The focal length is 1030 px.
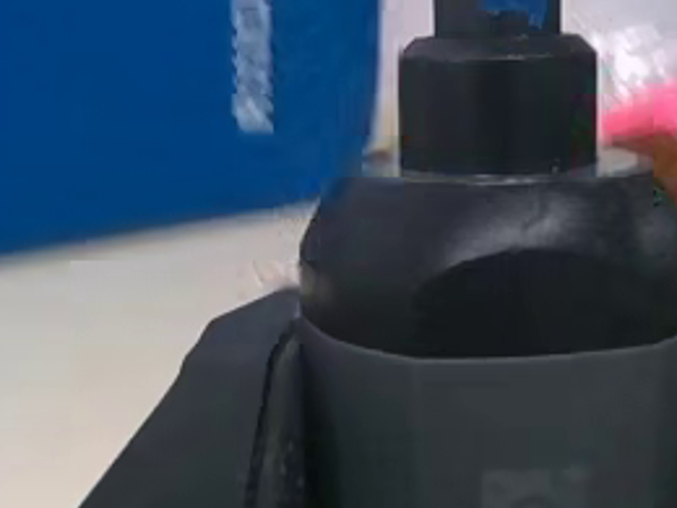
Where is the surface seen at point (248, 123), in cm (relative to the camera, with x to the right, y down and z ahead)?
(-4.2, -6.2, 49.1)

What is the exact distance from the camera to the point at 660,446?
0.08 m

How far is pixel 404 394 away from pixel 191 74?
40.7cm

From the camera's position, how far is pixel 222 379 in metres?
0.08

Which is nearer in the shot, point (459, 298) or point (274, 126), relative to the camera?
point (459, 298)

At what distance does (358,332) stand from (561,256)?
0.054 ft

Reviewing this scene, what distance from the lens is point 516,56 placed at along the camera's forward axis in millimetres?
78

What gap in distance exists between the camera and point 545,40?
0.08 meters

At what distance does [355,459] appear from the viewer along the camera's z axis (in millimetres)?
82

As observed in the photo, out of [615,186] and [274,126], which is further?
[274,126]

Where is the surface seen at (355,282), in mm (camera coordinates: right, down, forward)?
(1, 2, 79)

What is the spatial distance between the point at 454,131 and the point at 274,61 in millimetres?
414

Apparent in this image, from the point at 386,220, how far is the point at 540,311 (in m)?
0.01

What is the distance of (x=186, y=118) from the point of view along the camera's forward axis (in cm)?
47.3

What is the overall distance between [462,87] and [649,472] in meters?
0.03

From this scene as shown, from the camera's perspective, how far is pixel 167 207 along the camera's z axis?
48.8 cm

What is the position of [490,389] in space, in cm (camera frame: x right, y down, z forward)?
(1.1, 1.0, 7.5)

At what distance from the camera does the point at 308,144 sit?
0.51 meters

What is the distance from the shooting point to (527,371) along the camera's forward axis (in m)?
0.07
